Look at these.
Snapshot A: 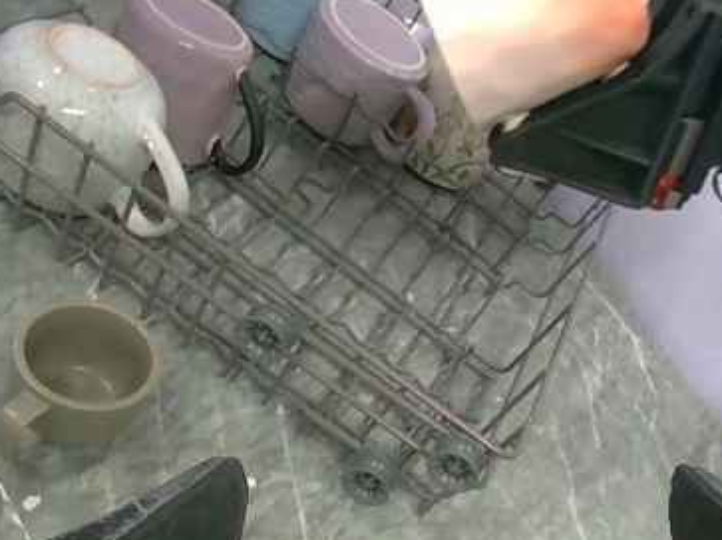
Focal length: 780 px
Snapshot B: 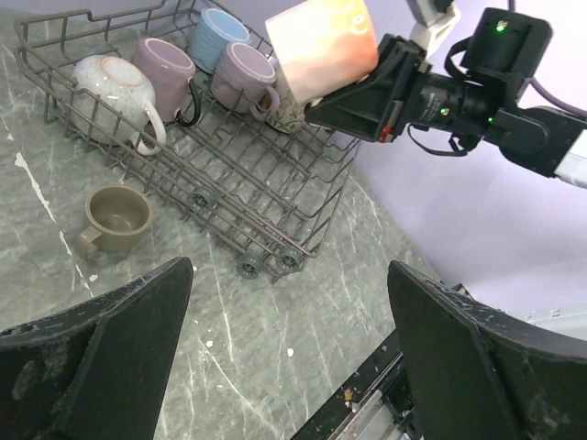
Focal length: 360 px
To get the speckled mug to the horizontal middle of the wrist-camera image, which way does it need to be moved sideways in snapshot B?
Right.

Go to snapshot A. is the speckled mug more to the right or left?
Left.

